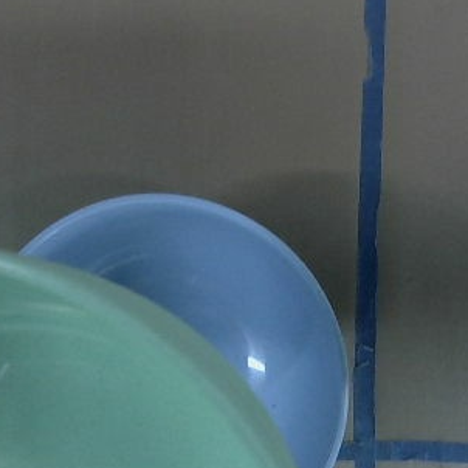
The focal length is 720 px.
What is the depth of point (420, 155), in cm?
33.8
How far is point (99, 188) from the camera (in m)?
0.344
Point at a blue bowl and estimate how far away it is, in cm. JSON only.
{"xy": [189, 254], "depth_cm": 30.5}
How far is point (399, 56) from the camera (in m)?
0.335
